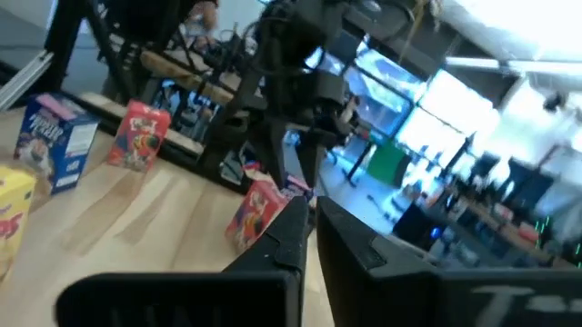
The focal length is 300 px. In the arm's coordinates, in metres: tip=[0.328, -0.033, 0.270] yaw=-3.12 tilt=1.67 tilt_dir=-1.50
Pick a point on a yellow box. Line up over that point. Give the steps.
Yellow box: pixel (16, 182)
Going straight down, the gripper lands: below the image
Gap right in the image ~ -0.192 m
Gap up in the image ~ 0.132 m
Image right, in the arm's axes = (cos(yaw), sin(yaw)) = (cos(-3.12), sin(-3.12)) = (-1.000, -0.022)
Image up, in the arm's axes = (-sin(yaw), cos(yaw)) = (0.022, -1.000)
Move = gap right * image right + gap up * image up = -0.192 * (-1.000, -0.022) + 0.132 * (0.022, -1.000) = (0.195, -0.128) m
Target = tip + move = (0.328, -0.033) + (0.195, -0.128) = (0.523, -0.161) m
Length of the move = sqrt(0.195**2 + (-0.128)**2) = 0.233 m
Lined up already (within 0.02 m)? 0.233 >= 0.02, so no
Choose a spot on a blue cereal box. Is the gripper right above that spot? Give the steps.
Blue cereal box: pixel (59, 127)
Going straight down, the gripper lands: below the image
Gap right in the image ~ -0.266 m
Gap up in the image ~ 0.278 m
Image right, in the arm's axes = (cos(yaw), sin(yaw)) = (cos(-3.12), sin(-3.12)) = (-1.000, -0.022)
Image up, in the arm's axes = (-sin(yaw), cos(yaw)) = (0.022, -1.000)
Move = gap right * image right + gap up * image up = -0.266 * (-1.000, -0.022) + 0.278 * (0.022, -1.000) = (0.272, -0.272) m
Target = tip + move = (0.328, -0.033) + (0.272, -0.272) = (0.600, -0.305) m
Length of the move = sqrt(0.272**2 + (-0.272)**2) = 0.385 m
Lined up (within 0.02 m)? 0.385 >= 0.02, so no
